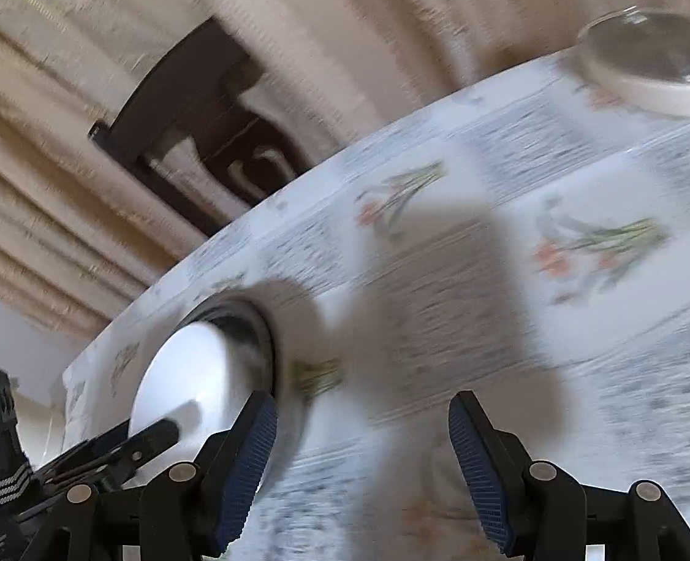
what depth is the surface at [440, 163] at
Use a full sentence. The distance between the lens and the surface at [440, 163] is 0.269 m.
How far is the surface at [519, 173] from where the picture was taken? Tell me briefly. The surface at [519, 173] is at a depth of 0.220 m.
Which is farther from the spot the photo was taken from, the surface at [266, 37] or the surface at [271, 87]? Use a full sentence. Between the surface at [266, 37] and the surface at [271, 87], the object deeper in the scene is the surface at [271, 87].
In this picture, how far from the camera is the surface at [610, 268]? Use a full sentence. From the viewpoint of this photo, the surface at [610, 268] is 0.155 m away.
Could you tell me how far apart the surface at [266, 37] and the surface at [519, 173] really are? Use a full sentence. The vector from the surface at [266, 37] to the surface at [519, 173] has a length of 0.359 m.
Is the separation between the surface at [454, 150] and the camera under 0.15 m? no
